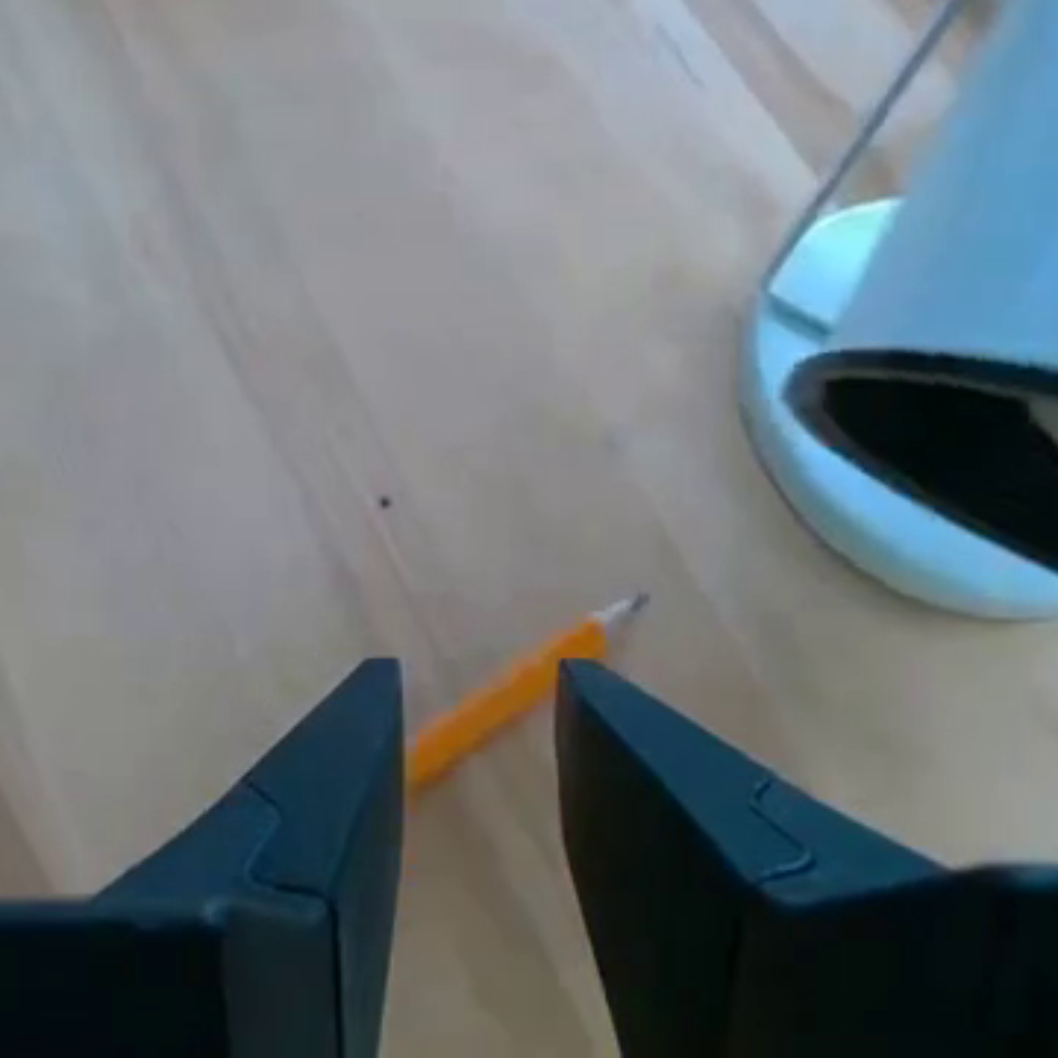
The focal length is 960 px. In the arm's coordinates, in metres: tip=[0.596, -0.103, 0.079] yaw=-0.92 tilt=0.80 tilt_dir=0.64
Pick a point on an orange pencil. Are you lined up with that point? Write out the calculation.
Orange pencil: at (515, 697)
Where the gripper would land if lowered vertically: (440, 802)
Error right in the image ≈ 0.015 m
Error up in the image ≈ 0.020 m
Image right, in the arm's axes = (cos(yaw), sin(yaw)) = (cos(-0.92), sin(-0.92)) = (0.606, -0.796)
Image up, in the arm's axes = (-sin(yaw), cos(yaw)) = (0.796, 0.606)
Move = error right × image right + error up × image up = 0.015 × (0.606, -0.796) + 0.020 × (0.796, 0.606) = (0.025, 0.000) m
New position = tip + move = (0.596, -0.103) + (0.025, 0.000) = (0.621, -0.103) m
Distance to move = √(0.025² + 0.000²) = 0.025 m
Lined up (within 0.02 m)? 0.025 ≥ 0.02, so no
